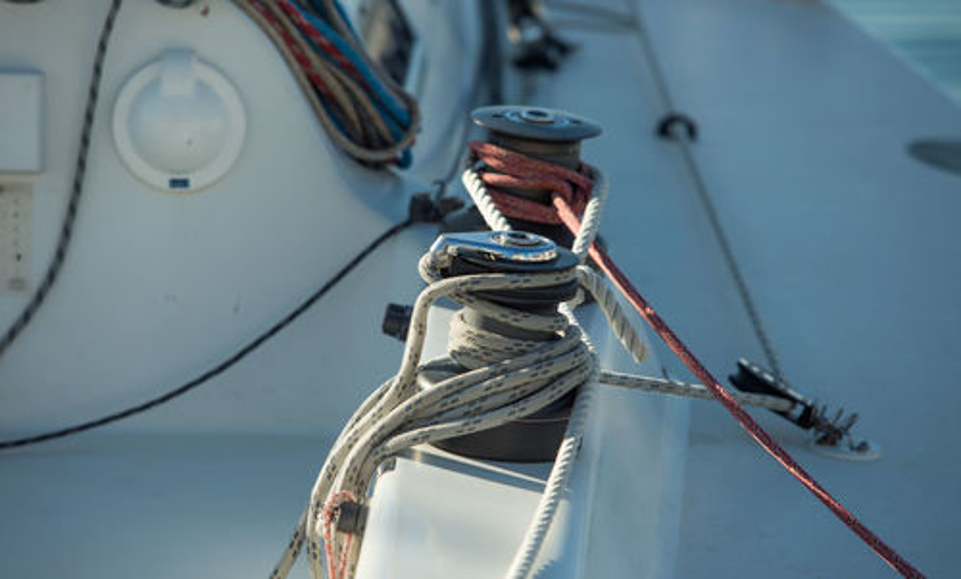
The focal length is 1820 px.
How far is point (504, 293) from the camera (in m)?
1.485
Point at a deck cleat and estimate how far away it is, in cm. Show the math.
Position in the image: (808, 414)
Edge pixels: (739, 368), (877, 458)
Span in the image = √((877 - 739)² + (458 - 368)²) = 165 px
True span ≈ 17.9 cm
Depth = focal length · true span / span in the image = 1820 · 17.9 / 165 = 197.4 cm
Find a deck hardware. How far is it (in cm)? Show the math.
Position in the image: (531, 301)
Edge pixels: (502, 231), (512, 460)
Span in the image = √((512 - 502)² + (460 - 231)²) = 229 px
True span ≈ 19.0 cm
Depth = focal length · true span / span in the image = 1820 · 19.0 / 229 = 151.0 cm
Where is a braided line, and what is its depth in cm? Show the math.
Position in the image: (708, 376)
Edge pixels: (477, 149), (904, 576)
Span in the image = √((904 - 477)² + (576 - 149)²) = 604 px
True span ≈ 57.5 cm
Depth = focal length · true span / span in the image = 1820 · 57.5 / 604 = 173.3 cm
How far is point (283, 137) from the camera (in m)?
2.027
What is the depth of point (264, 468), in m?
1.954
